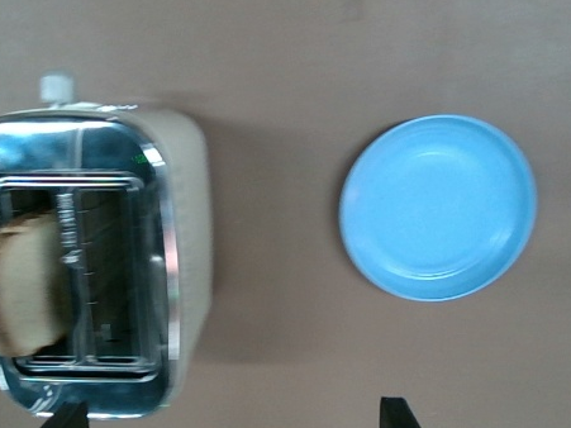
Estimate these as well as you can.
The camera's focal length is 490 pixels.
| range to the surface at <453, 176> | 20.4 in |
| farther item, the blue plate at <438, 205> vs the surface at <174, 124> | the blue plate at <438, 205> |
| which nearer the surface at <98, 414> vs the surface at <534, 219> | the surface at <98, 414> |
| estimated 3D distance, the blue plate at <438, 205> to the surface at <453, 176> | 1.3 in |
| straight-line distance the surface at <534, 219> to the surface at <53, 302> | 19.0 in |
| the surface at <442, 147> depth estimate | 20.1 in |
